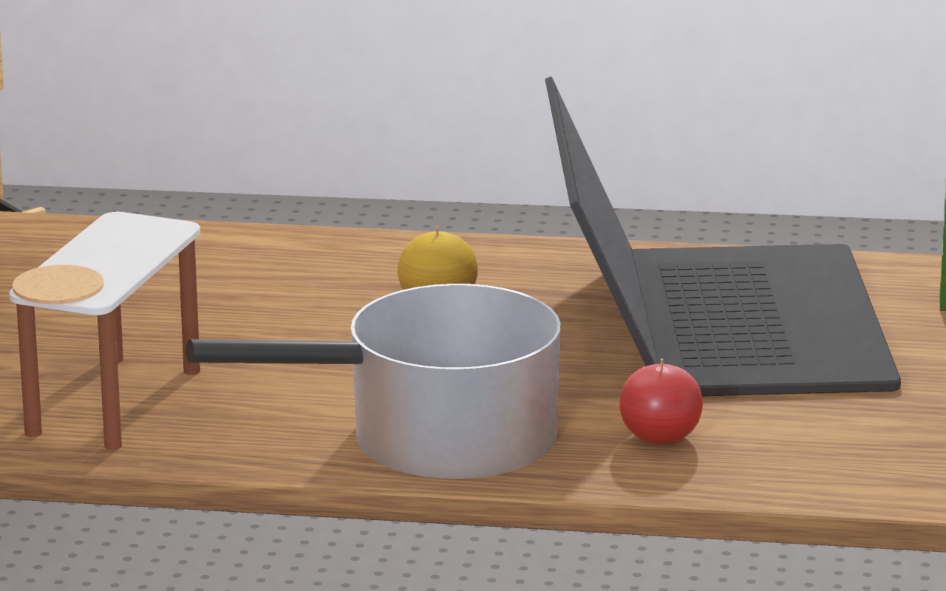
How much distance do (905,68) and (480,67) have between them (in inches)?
29.61

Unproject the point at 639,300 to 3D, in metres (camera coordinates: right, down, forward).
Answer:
(0.171, 0.005, 3.499)

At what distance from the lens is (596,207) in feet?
11.33

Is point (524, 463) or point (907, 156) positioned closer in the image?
point (524, 463)

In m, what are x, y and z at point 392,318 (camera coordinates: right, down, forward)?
(-0.078, 0.022, 3.326)

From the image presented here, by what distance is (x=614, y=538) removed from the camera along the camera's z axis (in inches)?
195.56

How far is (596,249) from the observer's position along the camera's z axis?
3300 mm

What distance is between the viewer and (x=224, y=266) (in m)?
3.68

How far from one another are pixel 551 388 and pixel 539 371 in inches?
1.51

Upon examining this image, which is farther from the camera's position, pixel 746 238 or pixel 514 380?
pixel 746 238

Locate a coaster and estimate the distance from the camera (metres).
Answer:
(58,284), 3.235 metres

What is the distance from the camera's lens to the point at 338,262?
12.098ft

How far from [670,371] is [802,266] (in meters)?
0.43

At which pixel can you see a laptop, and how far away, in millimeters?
[732, 301], 3553 millimeters

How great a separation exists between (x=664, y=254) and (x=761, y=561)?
1316mm

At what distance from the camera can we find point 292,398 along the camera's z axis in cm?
337.1

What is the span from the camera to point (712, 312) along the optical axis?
3530 mm

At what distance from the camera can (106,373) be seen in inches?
127.36

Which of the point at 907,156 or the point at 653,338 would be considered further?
the point at 907,156
